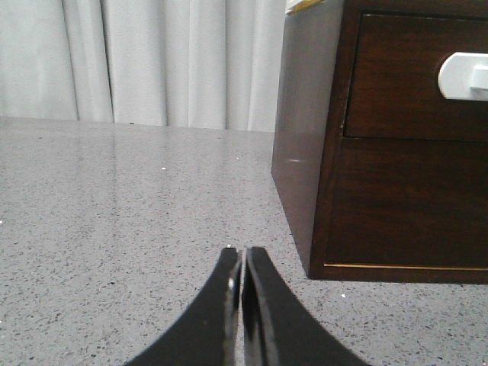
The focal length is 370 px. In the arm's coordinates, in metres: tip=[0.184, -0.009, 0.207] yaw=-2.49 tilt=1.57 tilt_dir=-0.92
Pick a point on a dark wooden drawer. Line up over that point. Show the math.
Dark wooden drawer: at (412, 76)
Where the gripper would land: below the image
Gap right in the image ≈ 0.112 m
Gap up in the image ≈ 0.156 m
Image right, in the arm's axes = (cos(yaw), sin(yaw)) = (cos(-2.49), sin(-2.49)) = (-0.795, -0.606)
Image up, in the arm's axes = (-sin(yaw), cos(yaw)) = (0.606, -0.795)
Move = gap right · image right + gap up · image up = 0.112 · (-0.795, -0.606) + 0.156 · (0.606, -0.795) = (0.005, -0.192) m
Goal = tip + move = (0.184, -0.009) + (0.005, -0.192) = (0.189, -0.201) m
Length of the move = √(0.005² + (-0.192)²) = 0.192 m
Already lined up (within 0.02 m)? 0.192 ≥ 0.02, so no
